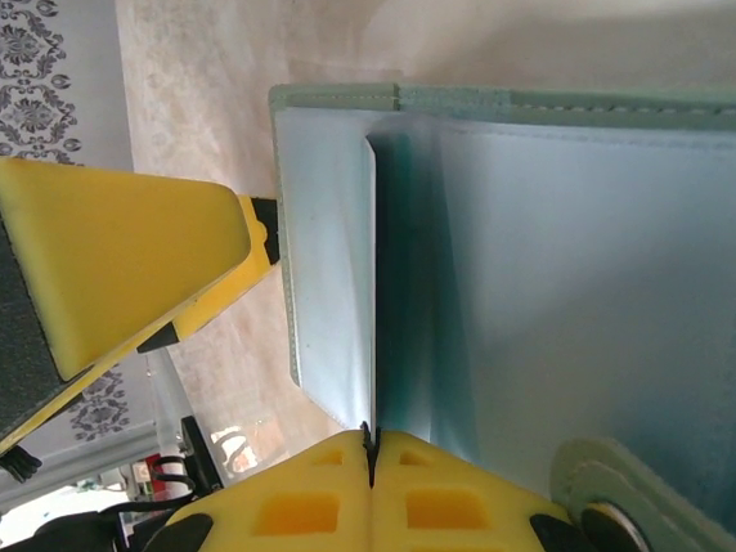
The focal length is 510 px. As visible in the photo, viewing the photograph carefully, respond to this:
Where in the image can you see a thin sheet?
(371, 278)

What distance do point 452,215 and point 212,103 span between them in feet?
0.550

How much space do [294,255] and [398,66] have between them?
0.246ft

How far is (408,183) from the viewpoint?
4.46 inches

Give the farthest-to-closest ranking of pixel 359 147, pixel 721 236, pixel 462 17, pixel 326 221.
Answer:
pixel 326 221
pixel 359 147
pixel 462 17
pixel 721 236

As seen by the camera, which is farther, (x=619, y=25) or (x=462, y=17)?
(x=462, y=17)

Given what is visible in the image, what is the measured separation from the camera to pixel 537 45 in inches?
3.25

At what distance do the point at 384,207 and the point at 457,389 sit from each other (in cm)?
4.5

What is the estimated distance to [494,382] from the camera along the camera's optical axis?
3.94 inches

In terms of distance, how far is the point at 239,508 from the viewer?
6.5 centimetres

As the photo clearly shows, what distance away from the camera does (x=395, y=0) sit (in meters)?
0.110

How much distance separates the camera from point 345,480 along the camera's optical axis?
0.237ft

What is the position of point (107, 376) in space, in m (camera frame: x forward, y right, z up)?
(0.657, -0.339, -0.130)

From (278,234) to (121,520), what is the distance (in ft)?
1.070

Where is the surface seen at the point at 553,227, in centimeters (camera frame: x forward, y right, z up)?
(8.2, 3.0, 0.8)

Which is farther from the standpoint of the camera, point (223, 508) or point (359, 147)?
point (359, 147)

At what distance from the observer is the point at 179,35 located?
0.251 metres

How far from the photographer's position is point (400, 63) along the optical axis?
113 mm
